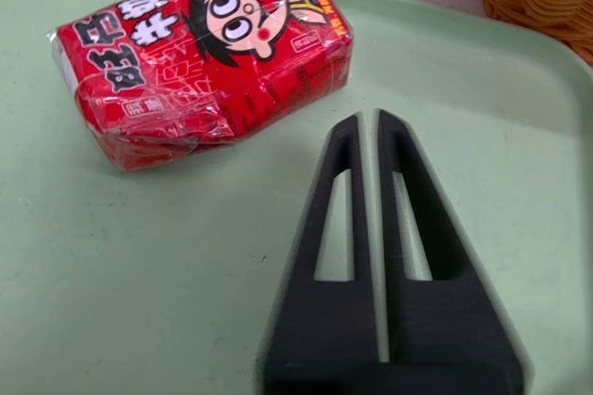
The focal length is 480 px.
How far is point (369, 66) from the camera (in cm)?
19.7
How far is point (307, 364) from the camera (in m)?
0.074
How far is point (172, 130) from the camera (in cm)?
15.0
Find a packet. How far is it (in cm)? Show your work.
Location: (201, 54)
Opposite edges: (77, 105), (342, 15)
Size in the image = √((342 − 77)² + (105 − 15)²) = 280 px
Real size ≈ 8.8 cm
Distance from the camera = focal length × real size / size in the image = 480 × 8.8 / 280 = 15.1 cm
